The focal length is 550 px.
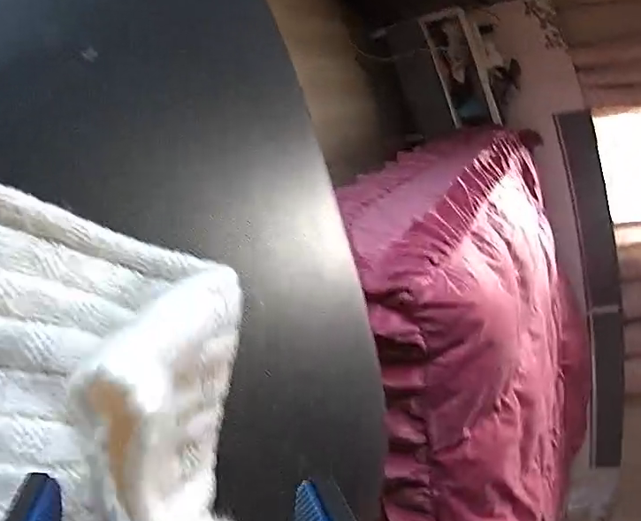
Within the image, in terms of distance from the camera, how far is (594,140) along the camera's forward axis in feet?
7.985

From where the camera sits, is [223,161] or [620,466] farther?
[620,466]

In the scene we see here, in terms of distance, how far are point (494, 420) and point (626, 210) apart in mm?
2199

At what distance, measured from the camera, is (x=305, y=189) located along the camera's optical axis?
0.353 m

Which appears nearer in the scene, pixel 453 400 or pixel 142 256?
pixel 142 256

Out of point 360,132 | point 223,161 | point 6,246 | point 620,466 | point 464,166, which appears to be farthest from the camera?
point 620,466

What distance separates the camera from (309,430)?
313 millimetres

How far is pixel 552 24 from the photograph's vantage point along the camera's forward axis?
2.311 meters

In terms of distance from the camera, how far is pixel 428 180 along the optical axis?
1.279 metres

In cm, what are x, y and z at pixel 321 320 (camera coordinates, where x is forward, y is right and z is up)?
(34.4, 0.1, -3.8)

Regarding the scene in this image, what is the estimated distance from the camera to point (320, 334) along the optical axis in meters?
0.339

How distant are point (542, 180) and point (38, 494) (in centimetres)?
278.2

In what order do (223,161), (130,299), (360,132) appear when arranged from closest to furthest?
(130,299), (223,161), (360,132)

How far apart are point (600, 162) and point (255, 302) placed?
2.692 meters

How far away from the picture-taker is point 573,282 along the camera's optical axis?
2.667m

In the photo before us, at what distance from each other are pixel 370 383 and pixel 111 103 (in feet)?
0.892

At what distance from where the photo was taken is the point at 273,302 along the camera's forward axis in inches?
11.71

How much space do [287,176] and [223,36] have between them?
9.4cm

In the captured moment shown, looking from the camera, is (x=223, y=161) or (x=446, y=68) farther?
(x=446, y=68)

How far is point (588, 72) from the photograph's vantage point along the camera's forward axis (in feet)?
7.758

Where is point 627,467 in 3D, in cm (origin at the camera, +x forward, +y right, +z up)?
(279.5, 197.0, -113.5)

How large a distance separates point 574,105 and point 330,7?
1.284 meters

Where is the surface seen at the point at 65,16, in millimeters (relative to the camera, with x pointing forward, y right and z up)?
(199, -101, 109)
